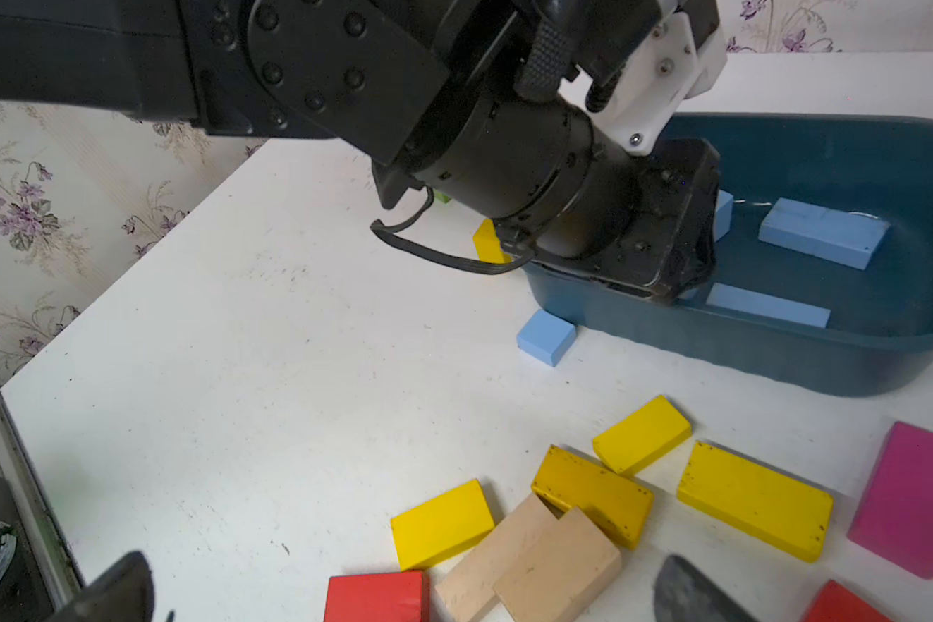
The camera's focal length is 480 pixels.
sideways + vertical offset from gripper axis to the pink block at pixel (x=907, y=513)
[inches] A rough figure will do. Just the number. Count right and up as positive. [9, -3]
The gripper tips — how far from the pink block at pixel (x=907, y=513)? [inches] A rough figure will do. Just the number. 10
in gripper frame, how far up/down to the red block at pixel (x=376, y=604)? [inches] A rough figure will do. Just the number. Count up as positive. -7
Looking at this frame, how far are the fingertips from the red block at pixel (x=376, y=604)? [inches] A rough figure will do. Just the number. 8
